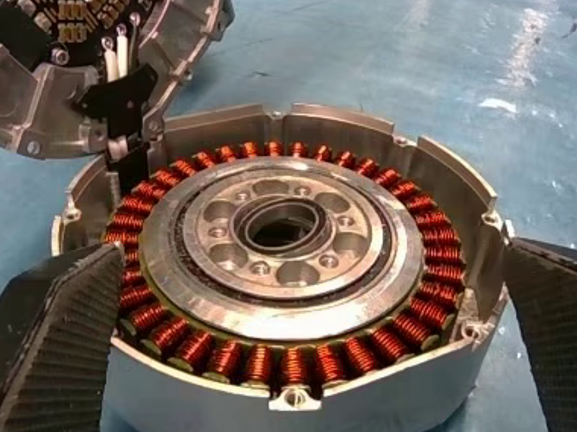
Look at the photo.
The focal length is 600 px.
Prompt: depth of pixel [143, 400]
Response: about 0.105 metres

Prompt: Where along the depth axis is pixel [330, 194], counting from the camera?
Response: about 0.136 metres

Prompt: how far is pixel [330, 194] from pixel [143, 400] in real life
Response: about 0.060 metres

